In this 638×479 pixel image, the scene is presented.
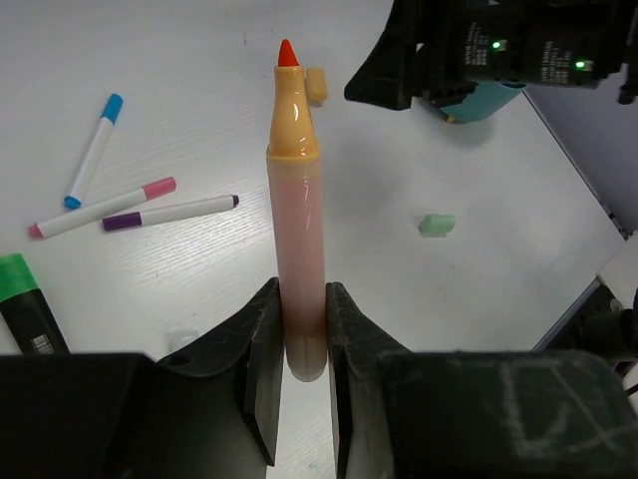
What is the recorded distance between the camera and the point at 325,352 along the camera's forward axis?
0.260 feet

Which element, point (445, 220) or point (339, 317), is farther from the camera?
point (445, 220)

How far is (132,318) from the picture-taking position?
12.53 inches

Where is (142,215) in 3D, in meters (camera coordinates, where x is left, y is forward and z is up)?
(0.159, 0.343, 0.027)

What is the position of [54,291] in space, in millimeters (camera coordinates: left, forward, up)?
(209, 302, -37)

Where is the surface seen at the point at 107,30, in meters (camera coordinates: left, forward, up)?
(0.221, 0.398, 0.221)

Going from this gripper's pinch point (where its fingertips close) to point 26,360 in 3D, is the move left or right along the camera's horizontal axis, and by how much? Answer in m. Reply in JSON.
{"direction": "left", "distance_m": 0.021}

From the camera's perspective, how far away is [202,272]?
13.94 inches

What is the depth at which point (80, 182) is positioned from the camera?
33.0 centimetres

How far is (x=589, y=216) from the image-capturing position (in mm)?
639

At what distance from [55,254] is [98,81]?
0.588 feet

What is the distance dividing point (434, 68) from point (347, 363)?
1.103 feet

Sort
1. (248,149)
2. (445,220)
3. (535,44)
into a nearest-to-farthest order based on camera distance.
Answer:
(535,44), (248,149), (445,220)

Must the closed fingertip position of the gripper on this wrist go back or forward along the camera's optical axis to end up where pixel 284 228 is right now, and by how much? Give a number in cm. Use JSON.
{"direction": "back", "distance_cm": 3.4}

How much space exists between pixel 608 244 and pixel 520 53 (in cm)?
49.7

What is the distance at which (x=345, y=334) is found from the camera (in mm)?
90

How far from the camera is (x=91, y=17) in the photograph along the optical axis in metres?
0.396

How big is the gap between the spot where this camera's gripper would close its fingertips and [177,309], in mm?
223

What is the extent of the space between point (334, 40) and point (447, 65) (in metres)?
0.267

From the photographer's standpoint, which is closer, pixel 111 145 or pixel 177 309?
pixel 177 309

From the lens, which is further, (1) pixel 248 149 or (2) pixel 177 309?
(1) pixel 248 149

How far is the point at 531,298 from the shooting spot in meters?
0.517

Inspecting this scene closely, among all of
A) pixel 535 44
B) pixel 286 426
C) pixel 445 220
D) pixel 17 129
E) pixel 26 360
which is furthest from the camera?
pixel 445 220

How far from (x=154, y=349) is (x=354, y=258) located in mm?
215

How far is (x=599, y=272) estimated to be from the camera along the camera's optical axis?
0.592 m

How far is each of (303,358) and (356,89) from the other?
311 millimetres

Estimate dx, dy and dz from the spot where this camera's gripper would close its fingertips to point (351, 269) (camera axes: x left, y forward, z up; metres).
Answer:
(-0.037, 0.270, -0.010)
